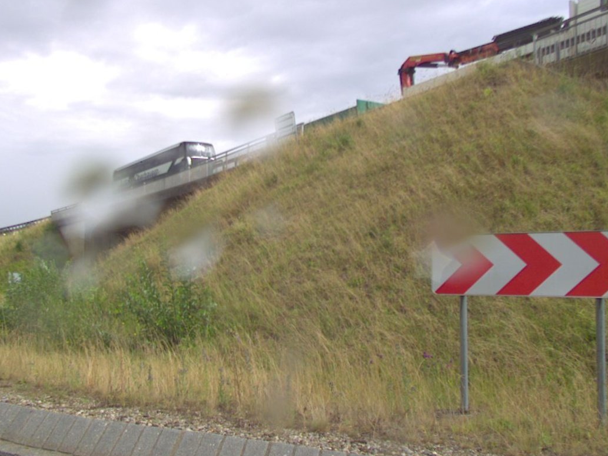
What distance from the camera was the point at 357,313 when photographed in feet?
27.4

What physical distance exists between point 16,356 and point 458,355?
697cm

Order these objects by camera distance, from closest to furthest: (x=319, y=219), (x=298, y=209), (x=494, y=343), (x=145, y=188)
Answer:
(x=494, y=343) → (x=319, y=219) → (x=298, y=209) → (x=145, y=188)

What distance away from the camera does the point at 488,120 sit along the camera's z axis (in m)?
13.2

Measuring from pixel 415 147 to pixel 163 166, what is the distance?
3095 cm

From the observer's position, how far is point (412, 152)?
1361cm

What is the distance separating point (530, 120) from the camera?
1233 cm

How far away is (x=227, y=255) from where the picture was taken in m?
13.6

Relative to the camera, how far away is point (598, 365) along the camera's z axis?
669 centimetres

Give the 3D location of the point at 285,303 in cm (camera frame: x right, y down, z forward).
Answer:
(-32, 120, 952)

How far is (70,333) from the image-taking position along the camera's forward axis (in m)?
9.92

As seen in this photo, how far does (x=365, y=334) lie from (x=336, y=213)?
4.83 meters

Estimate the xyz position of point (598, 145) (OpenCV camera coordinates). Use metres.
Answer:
(5.13, -1.39, 11.12)

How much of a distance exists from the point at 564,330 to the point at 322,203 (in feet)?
23.2

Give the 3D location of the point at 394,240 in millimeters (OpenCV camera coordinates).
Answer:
(1474, 209, 10052)

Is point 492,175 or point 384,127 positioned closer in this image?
point 492,175

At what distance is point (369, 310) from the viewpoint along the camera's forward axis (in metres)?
8.49

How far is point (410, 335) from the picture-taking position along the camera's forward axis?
25.6 feet

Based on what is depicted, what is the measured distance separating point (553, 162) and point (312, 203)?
5.18 meters

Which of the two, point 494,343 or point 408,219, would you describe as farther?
point 408,219

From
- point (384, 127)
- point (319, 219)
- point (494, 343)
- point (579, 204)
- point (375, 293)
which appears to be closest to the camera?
point (494, 343)

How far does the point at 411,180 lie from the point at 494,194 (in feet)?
6.53

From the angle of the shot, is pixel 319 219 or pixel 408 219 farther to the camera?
pixel 319 219
